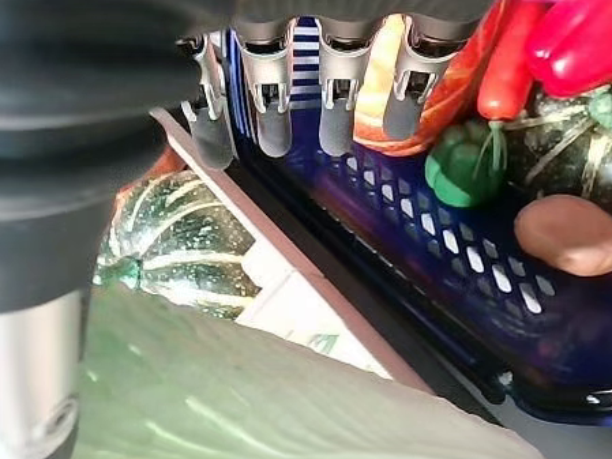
- distance from camera to the surface at (246, 240), in cm? Number only.
= 38.1
- camera to the surface at (421, 168) distance pls
Report lengths in cm. Number only.
= 47.2
- The surface at (525, 0) — depth, in cm? Number only.
= 38.4
- From where this photo was taken, how far away is the surface at (536, 369), in cm? Number only.
= 33.0
- How distant is the surface at (421, 168) from the surface at (525, 0), in cm? Number only.
= 16.9
